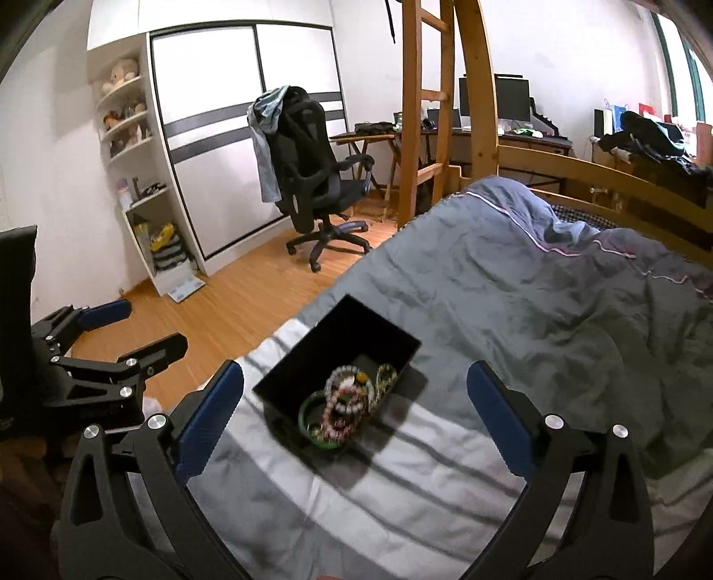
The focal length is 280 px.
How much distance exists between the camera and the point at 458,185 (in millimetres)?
960

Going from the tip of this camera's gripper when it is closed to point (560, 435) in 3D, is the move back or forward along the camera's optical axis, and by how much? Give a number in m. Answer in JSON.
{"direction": "back", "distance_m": 0.073}

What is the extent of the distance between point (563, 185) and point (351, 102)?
6.774 feet

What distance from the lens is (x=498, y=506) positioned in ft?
0.62

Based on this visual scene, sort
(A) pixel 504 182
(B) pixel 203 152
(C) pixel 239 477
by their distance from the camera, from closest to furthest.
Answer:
1. (C) pixel 239 477
2. (A) pixel 504 182
3. (B) pixel 203 152

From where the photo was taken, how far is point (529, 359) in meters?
0.31

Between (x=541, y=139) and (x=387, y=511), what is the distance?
1818mm

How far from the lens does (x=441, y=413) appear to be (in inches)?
11.90

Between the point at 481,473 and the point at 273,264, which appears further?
the point at 273,264

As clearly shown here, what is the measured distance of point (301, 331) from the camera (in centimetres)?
39.8

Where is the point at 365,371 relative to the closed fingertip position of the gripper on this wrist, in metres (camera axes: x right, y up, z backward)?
(0.010, -0.075, -0.232)

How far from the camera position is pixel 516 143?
132.0cm

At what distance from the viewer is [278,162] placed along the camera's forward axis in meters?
1.32

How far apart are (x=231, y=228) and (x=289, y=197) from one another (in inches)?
30.61

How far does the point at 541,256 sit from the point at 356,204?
2.17 metres

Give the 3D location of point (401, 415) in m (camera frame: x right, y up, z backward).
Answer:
(0.054, -0.154, -0.307)

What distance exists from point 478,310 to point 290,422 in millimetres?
324

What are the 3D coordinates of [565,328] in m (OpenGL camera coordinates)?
(0.342, -0.064, -0.354)

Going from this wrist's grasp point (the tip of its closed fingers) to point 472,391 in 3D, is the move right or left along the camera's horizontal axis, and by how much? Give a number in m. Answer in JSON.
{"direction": "right", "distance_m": 0.047}

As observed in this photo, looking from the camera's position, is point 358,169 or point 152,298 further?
point 358,169

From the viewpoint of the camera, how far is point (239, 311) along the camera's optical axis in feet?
4.73

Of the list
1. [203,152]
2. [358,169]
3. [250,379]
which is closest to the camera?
[250,379]

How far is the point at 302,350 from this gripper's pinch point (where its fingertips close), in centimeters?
20.4

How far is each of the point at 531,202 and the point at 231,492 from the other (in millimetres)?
810

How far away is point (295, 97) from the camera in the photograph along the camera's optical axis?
1146 millimetres

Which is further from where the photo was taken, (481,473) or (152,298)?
(152,298)

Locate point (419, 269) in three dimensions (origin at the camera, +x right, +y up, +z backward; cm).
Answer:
(10.8, 3.4, -47.3)
